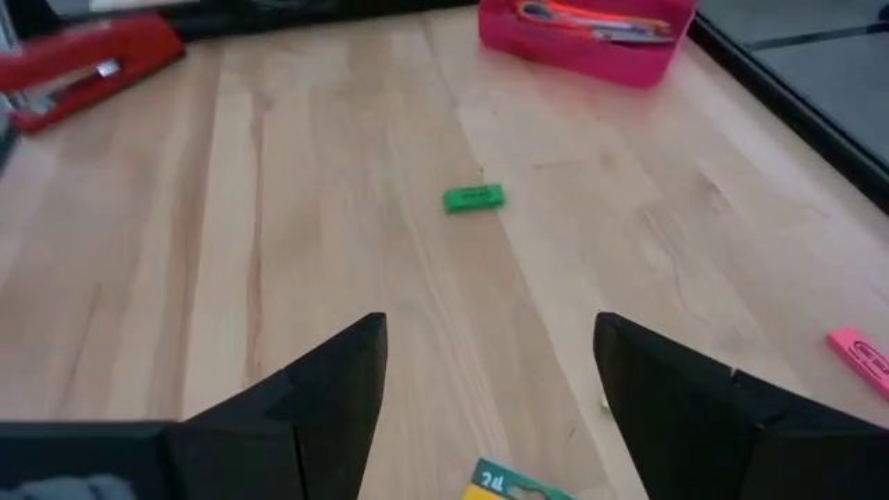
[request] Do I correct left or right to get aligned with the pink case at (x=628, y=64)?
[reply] right
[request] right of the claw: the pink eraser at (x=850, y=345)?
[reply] yep
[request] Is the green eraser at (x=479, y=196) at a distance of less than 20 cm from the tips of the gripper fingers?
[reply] nope
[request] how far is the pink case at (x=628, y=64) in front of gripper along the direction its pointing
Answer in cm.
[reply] 39.0 cm
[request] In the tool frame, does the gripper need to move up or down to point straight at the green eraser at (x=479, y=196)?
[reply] down
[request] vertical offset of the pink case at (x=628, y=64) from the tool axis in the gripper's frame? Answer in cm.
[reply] up 7.4 cm
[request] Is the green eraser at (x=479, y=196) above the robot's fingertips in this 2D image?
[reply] yep
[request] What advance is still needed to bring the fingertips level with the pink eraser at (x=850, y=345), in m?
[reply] 0.149 m
